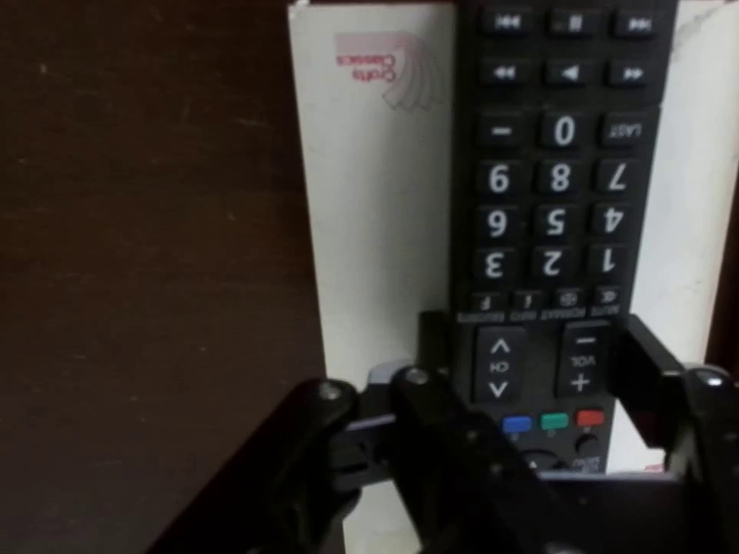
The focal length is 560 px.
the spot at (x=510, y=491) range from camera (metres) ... 0.08
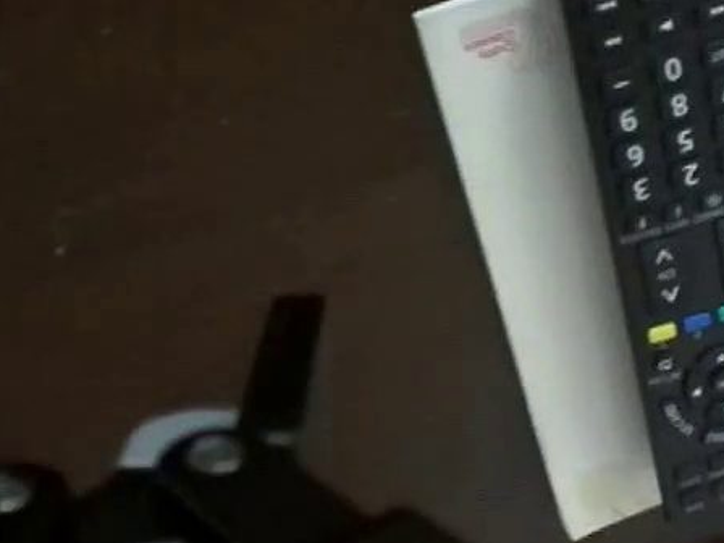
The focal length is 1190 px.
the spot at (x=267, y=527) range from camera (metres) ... 0.11
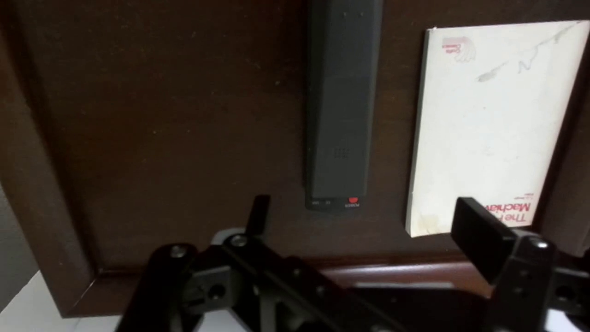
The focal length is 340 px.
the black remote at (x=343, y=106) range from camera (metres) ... 0.25
